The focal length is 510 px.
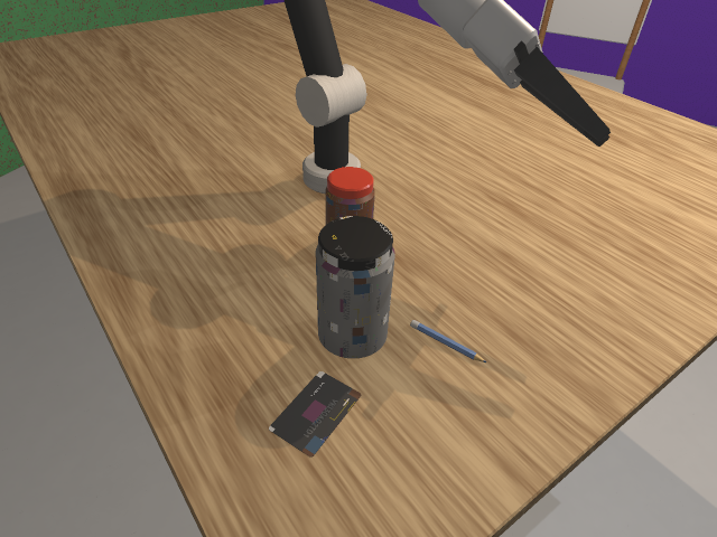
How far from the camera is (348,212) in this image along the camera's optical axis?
654 mm

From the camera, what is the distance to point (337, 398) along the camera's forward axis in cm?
52.4

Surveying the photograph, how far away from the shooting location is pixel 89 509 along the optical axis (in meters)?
1.258

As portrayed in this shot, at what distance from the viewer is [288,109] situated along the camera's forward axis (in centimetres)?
106.3

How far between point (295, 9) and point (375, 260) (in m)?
0.415

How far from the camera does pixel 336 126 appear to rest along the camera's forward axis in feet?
2.501

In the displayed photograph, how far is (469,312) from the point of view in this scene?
62.5 centimetres

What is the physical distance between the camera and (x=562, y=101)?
1.655 ft

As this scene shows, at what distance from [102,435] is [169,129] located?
0.916m

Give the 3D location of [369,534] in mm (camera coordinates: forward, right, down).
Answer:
(425, 9, 221)

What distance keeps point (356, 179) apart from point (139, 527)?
107.3 cm

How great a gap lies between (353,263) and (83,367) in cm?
143.2

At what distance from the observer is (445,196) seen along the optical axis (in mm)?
824

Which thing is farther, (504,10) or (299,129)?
(299,129)

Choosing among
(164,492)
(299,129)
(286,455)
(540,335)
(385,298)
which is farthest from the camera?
(164,492)

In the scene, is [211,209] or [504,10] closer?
[504,10]

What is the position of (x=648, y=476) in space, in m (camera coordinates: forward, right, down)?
(1.368, 0.775, 0.556)
